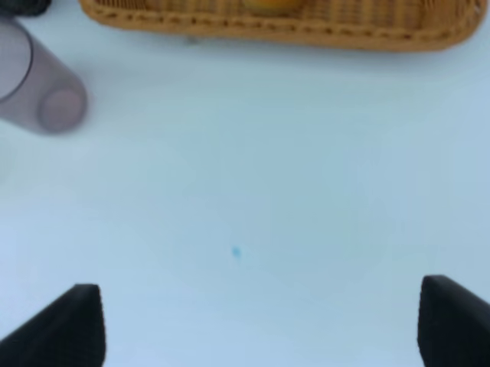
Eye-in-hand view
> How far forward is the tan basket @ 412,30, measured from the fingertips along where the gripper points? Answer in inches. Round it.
Approximately 10 in.
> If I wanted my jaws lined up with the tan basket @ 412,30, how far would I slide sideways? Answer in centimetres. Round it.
Right by 12 cm.
